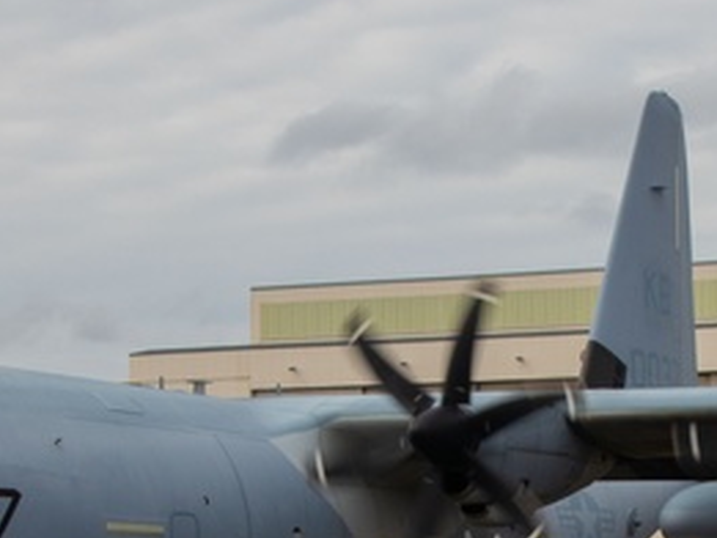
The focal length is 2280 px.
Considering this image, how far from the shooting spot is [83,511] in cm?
2406

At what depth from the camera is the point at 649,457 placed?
26766mm

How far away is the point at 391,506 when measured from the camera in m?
27.9

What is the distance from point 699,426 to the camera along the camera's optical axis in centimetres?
2547

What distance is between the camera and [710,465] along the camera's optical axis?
88.6 ft

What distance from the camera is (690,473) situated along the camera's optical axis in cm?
2859

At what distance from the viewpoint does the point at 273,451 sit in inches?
1080

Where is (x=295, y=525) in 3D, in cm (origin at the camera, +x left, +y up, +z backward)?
(74, -302, -2676)

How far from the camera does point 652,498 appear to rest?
33.4 metres

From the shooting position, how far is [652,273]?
105ft
